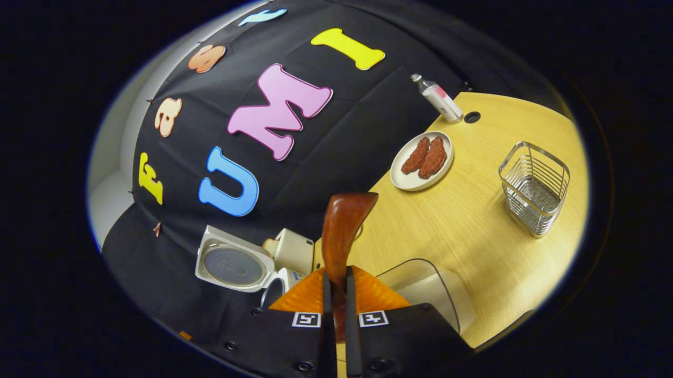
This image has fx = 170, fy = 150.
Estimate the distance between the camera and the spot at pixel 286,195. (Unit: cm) 69.6 centimeters
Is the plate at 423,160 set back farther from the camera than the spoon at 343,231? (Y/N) Y
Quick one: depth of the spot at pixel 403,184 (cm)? 44.3 centimeters
